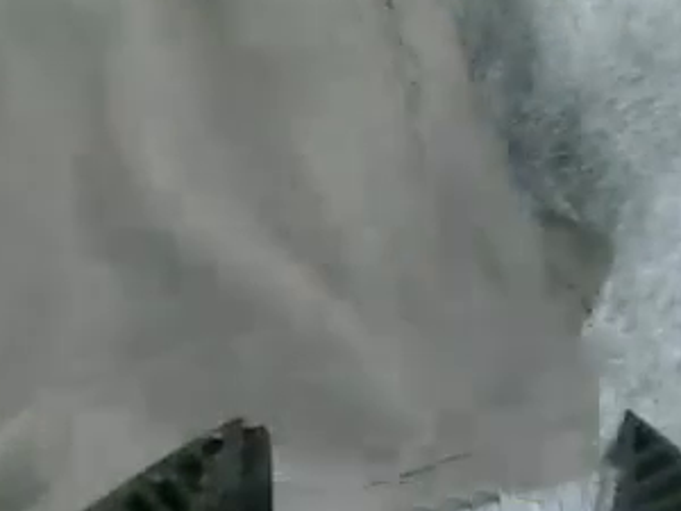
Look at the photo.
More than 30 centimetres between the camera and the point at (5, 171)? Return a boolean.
False
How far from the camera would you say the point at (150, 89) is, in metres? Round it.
0.22 metres.
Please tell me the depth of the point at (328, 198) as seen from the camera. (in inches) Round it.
9 inches.
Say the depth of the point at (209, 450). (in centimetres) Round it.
13 centimetres.
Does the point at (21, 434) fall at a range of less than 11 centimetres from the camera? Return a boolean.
False
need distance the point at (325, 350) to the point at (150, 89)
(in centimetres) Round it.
7 centimetres.
